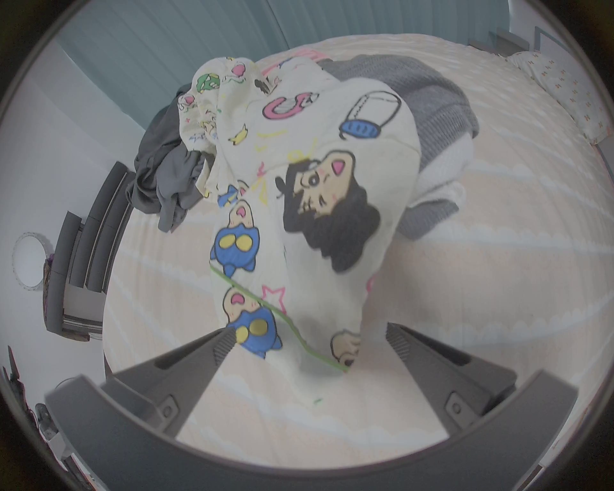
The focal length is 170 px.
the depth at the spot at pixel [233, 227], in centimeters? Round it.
11 cm.
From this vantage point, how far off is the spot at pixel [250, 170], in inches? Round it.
4 in.
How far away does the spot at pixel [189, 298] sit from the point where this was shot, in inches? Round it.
6 in.
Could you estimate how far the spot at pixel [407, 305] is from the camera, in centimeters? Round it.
10 cm.
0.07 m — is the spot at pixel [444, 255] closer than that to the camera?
No.
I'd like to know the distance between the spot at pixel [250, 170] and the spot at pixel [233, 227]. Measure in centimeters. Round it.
4 cm.
